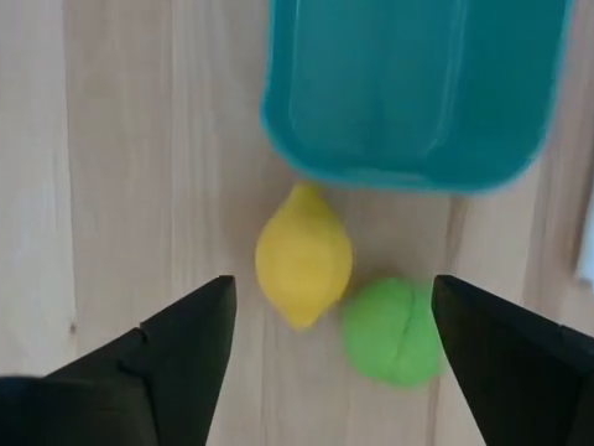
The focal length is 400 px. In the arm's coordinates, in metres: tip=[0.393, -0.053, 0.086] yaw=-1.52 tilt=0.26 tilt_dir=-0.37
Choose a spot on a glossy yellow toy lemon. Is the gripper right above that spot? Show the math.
Glossy yellow toy lemon: at (305, 253)
Going straight down, the gripper lands at: (311, 257)
Offset right in the image ≈ -0.003 m
Offset up in the image ≈ 0.002 m
Image right, in the arm's axes = (cos(yaw), sin(yaw)) = (cos(-1.52), sin(-1.52)) = (0.051, -0.999)
Image up, in the arm's axes = (-sin(yaw), cos(yaw)) = (0.999, 0.051)
Move = offset right × image right + offset up × image up = -0.003 × (0.051, -0.999) + 0.002 × (0.999, 0.051) = (0.002, 0.003) m
New position = tip + move = (0.393, -0.053) + (0.002, 0.003) = (0.395, -0.050) m
Length of the move = √(0.002² + 0.003²) = 0.004 m
Lined up (within 0.02 m)? 0.004 < 0.02, so yes
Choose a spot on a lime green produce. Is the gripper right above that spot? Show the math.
Lime green produce: at (390, 333)
Going straight down, the gripper lands at: (311, 257)
Offset right in the image ≈ 0.034 m
Offset up in the image ≈ -0.035 m
Image right, in the arm's axes = (cos(yaw), sin(yaw)) = (cos(-1.52), sin(-1.52)) = (0.051, -0.999)
Image up, in the arm's axes = (-sin(yaw), cos(yaw)) = (0.999, 0.051)
Move = offset right × image right + offset up × image up = 0.034 × (0.051, -0.999) + (-0.035) × (0.999, 0.051) = (-0.033, -0.036) m
New position = tip + move = (0.393, -0.053) + (-0.033, -0.036) = (0.360, -0.089) m
Length of the move = √((-0.033)² + (-0.036)²) = 0.049 m
Lined up (within 0.02 m)? 0.049 ≥ 0.02, so no
